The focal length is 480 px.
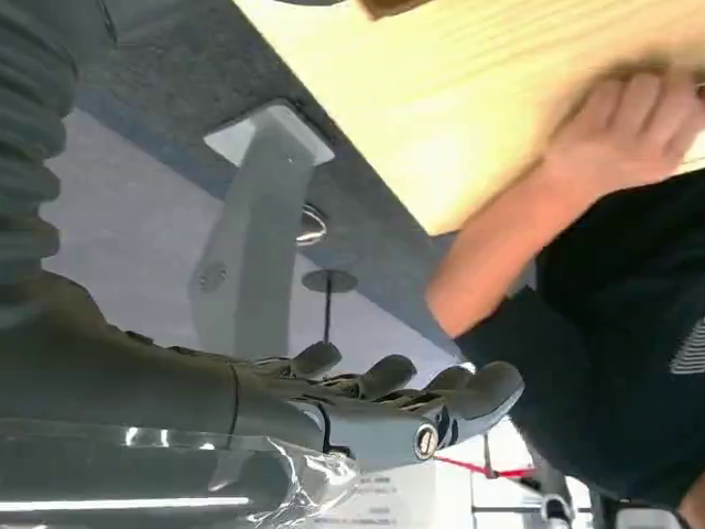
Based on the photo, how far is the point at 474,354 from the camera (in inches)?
22.82

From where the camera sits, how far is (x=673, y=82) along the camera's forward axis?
34.2cm

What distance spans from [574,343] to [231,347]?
2.856ft

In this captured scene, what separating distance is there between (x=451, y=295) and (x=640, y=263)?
252 mm

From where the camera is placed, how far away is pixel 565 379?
0.555 metres

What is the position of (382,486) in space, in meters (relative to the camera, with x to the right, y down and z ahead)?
(0.309, 2.234, 4.751)

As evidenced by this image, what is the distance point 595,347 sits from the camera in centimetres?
57.7

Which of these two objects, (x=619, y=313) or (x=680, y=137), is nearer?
(x=680, y=137)

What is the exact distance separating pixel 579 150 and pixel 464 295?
0.693 feet

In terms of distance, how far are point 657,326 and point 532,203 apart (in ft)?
0.832

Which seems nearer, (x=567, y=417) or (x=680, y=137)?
(x=680, y=137)

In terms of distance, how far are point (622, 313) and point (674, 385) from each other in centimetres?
9.8

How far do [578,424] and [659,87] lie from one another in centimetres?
39.0

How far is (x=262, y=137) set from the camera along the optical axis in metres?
1.486

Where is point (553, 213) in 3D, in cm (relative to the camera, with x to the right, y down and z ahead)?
(19.1, -4.9, 44.2)

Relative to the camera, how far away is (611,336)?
1.875 ft

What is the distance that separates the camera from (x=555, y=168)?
0.415m

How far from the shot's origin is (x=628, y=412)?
1.762 ft

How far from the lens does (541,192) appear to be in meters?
0.438

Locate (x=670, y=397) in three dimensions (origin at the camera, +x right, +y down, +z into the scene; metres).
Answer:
(0.367, 0.153, 0.527)

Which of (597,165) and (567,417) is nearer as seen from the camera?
(597,165)
